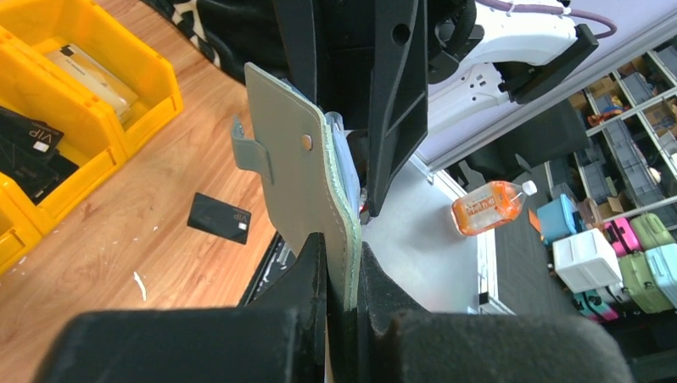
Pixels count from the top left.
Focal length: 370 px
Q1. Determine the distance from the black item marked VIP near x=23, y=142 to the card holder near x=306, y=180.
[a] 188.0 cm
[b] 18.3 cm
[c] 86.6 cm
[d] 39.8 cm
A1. [d]

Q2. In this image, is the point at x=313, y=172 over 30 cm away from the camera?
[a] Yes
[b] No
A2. [b]

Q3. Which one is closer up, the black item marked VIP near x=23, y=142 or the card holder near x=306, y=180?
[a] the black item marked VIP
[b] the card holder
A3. [b]

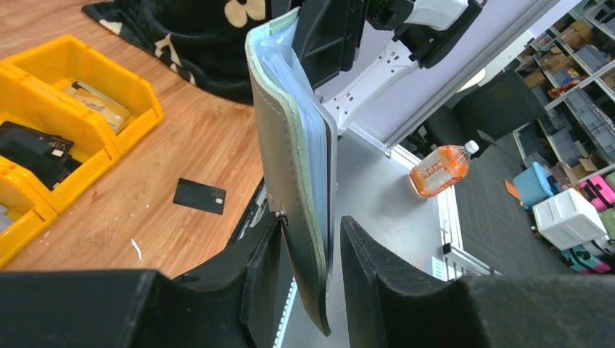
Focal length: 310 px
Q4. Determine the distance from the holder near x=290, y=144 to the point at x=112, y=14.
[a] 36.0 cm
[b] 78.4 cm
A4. [b]

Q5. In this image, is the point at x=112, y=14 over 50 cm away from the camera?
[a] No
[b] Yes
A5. [b]

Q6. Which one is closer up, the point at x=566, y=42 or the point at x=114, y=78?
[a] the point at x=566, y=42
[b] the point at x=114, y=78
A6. [b]

